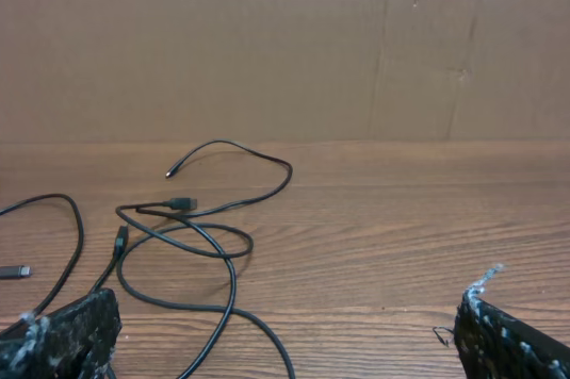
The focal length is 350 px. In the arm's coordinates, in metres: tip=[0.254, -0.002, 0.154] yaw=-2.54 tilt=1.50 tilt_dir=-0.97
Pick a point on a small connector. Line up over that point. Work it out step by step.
Small connector: pixel (7, 272)
Going straight down, the gripper lands: below the picture
Offset right in the picture: about -0.268 m
Offset up in the picture: about 0.177 m
Picture right, in the arm's axes = (cos(yaw), sin(yaw)) = (cos(-2.54), sin(-2.54)) = (-0.824, -0.566)
Picture up, in the arm's axes = (-sin(yaw), cos(yaw)) = (0.566, -0.824)
Move = offset right * picture right + offset up * picture up = -0.268 * (-0.824, -0.566) + 0.177 * (0.566, -0.824) = (0.321, 0.006) m
Target = tip + move = (0.254, -0.002) + (0.321, 0.006) = (0.575, 0.004) m
Length of the move = sqrt(0.321^2 + 0.006^2) = 0.321 m
Already lined up (within 0.02 m)? 0.321 >= 0.02, so no
